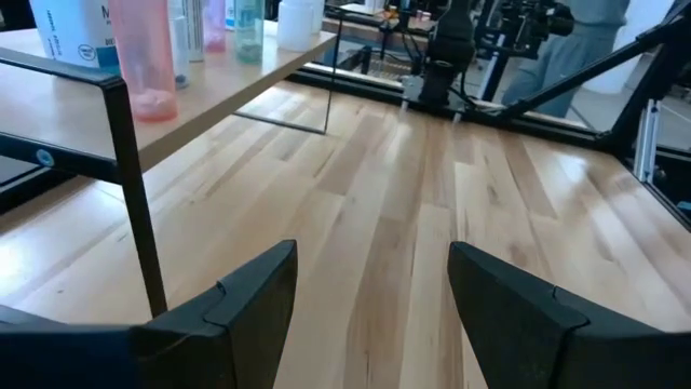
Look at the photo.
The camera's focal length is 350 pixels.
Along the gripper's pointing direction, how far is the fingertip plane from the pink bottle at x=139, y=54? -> 3 in
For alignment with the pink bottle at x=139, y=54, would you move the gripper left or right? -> left
